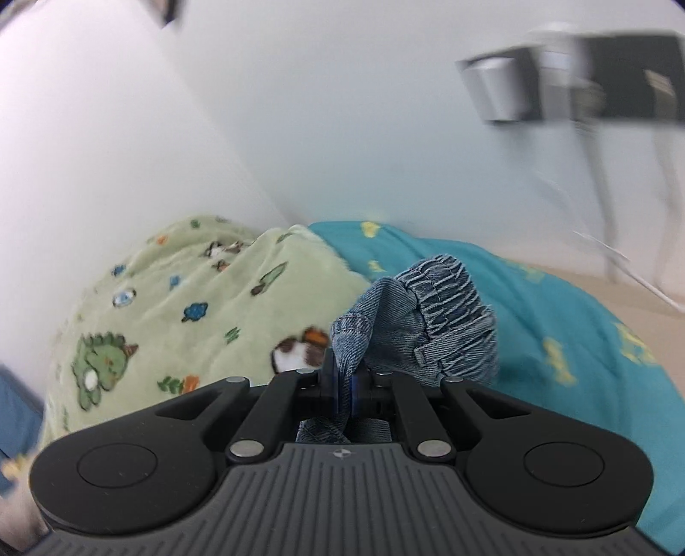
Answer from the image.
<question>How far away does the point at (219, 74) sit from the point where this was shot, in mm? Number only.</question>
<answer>638</answer>
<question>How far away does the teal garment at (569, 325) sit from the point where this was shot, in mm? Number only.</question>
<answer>253</answer>
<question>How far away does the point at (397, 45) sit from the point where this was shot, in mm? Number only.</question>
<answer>300</answer>
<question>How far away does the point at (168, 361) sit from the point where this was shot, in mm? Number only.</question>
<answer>469</answer>
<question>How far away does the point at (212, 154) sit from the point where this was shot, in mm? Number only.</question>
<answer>962</answer>
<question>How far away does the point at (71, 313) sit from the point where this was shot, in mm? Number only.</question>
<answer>765</answer>
